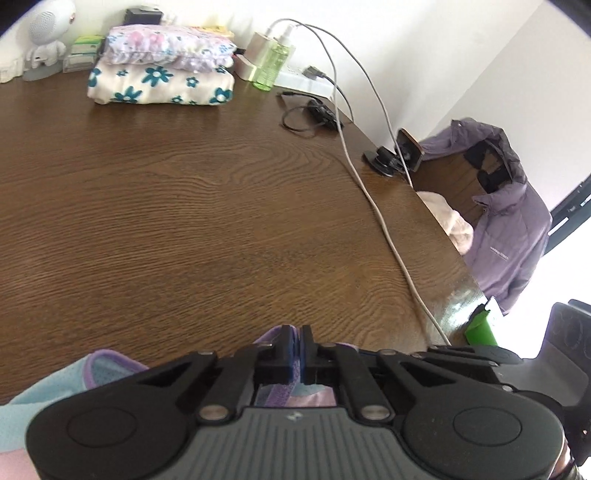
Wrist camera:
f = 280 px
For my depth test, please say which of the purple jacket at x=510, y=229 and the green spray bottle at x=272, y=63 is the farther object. the purple jacket
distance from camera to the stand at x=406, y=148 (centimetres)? 41.1 centimetres
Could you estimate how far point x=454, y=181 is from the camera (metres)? 0.700 metres
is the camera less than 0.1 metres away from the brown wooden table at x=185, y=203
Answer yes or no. no
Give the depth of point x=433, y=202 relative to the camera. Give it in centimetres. 60.0 centimetres
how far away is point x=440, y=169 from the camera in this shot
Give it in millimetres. 717 millimetres
